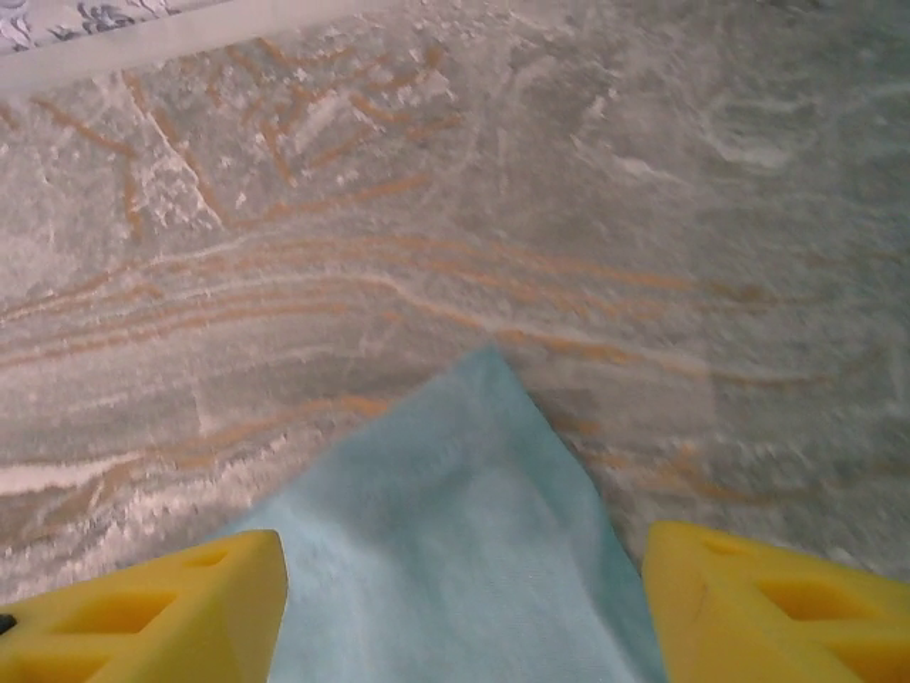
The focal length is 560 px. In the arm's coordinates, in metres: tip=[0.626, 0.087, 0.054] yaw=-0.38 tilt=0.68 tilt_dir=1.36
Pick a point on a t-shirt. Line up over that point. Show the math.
T-shirt: pixel (455, 527)
Where the gripper would land: (479, 534)
Offset right in the image ≈ -0.005 m
Offset up in the image ≈ 0.001 m
Image right, in the arm's axes = (cos(yaw), sin(yaw)) = (cos(-0.38), sin(-0.38)) = (0.929, -0.371)
Image up, in the arm's axes = (-sin(yaw), cos(yaw)) = (0.371, 0.929)
Move = offset right × image right + offset up × image up = -0.005 × (0.929, -0.371) + 0.001 × (0.371, 0.929) = (-0.004, 0.003) m
New position = tip + move = (0.626, 0.087) + (-0.004, 0.003) = (0.622, 0.090) m
Distance to move = √((-0.004)² + 0.003²) = 0.005 m
Lined up already (within 0.02 m)? 0.005 < 0.02, so yes
